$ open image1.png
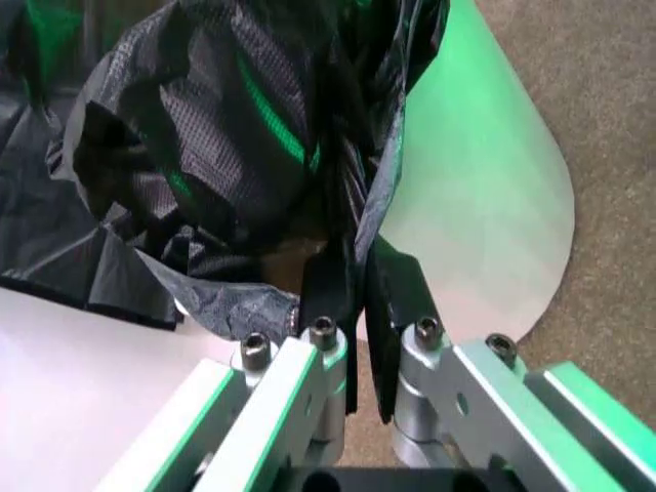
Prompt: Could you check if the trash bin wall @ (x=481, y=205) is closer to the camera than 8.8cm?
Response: Nope.

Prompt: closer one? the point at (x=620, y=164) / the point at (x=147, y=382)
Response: The point at (x=620, y=164).

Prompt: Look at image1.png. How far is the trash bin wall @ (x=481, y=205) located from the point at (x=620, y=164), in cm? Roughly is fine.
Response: 16cm.

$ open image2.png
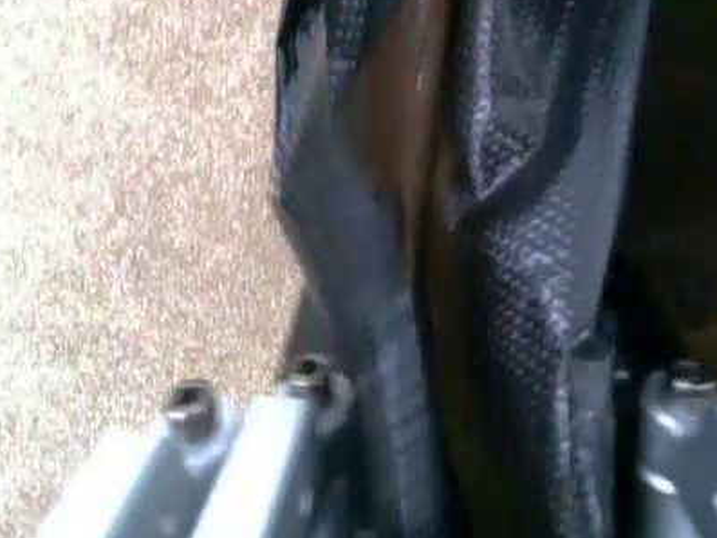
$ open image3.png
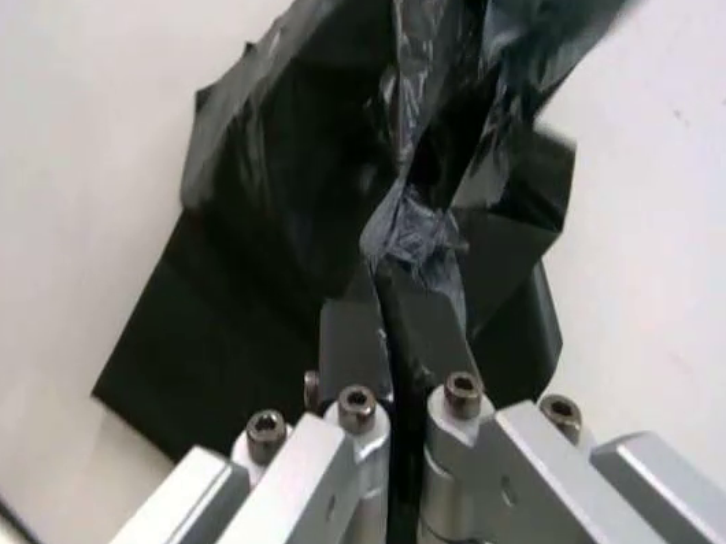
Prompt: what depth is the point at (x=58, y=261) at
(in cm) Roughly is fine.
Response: 41cm.

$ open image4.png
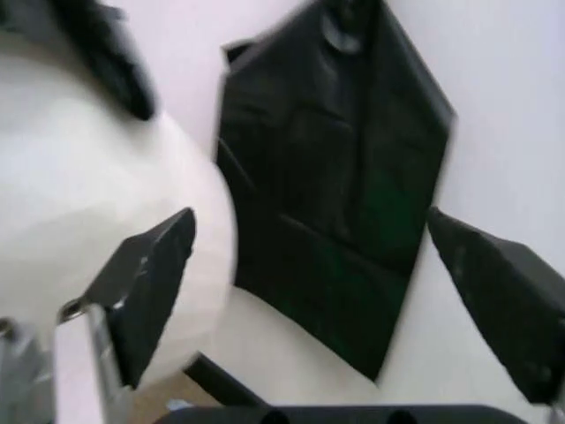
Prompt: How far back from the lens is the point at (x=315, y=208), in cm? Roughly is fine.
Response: 39cm.

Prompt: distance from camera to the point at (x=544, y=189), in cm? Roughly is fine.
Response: 32cm.

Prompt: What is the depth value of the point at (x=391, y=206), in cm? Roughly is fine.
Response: 35cm.

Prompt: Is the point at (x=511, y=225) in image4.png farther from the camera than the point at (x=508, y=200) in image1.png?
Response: Yep.

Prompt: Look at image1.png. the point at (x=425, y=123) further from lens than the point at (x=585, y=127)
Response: Nope.

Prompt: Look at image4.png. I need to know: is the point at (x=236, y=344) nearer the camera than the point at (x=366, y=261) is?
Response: Nope.

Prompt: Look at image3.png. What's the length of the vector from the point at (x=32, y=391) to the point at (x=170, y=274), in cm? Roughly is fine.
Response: 19cm.

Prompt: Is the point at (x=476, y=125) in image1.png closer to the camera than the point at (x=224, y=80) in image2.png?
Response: Yep.

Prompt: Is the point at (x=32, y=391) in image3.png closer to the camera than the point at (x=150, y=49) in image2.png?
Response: Nope.

